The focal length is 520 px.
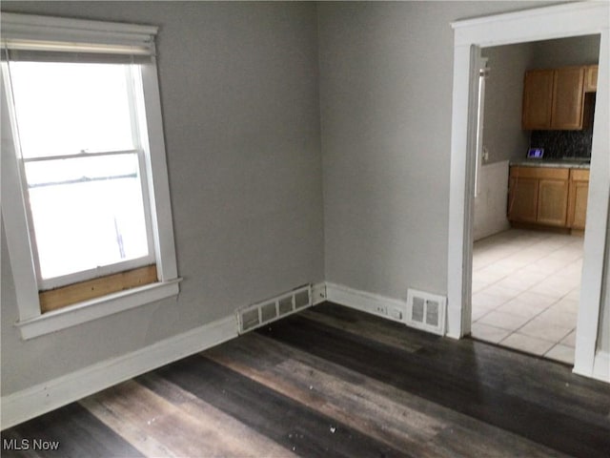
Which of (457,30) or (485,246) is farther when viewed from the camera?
(485,246)

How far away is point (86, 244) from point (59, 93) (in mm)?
848

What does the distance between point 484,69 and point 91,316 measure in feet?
15.4

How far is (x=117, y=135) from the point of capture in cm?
304

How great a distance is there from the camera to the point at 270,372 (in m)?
3.23

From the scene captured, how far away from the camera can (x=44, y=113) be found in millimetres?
2729

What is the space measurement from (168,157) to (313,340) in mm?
1597

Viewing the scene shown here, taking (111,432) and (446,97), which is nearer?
(111,432)

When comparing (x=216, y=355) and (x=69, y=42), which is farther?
(x=216, y=355)

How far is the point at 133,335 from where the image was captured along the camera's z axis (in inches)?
126

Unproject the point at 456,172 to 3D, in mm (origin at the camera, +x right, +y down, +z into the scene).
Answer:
(988, -371, 3379)

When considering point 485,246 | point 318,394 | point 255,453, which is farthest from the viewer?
point 485,246

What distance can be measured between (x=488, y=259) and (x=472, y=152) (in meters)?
2.42

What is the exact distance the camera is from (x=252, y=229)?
12.3 ft

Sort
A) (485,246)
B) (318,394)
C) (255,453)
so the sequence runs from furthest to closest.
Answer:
(485,246)
(318,394)
(255,453)

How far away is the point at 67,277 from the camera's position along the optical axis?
291cm

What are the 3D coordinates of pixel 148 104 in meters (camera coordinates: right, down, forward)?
(-0.92, -0.73, 3.04)

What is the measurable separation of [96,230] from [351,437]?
183cm

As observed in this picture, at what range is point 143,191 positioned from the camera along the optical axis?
3162 mm

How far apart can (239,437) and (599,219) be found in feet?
7.38

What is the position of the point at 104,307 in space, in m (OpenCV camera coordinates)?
(-1.17, 0.46, 3.02)

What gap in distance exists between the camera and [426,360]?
3316 mm

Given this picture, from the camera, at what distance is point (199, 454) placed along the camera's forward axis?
2.47m
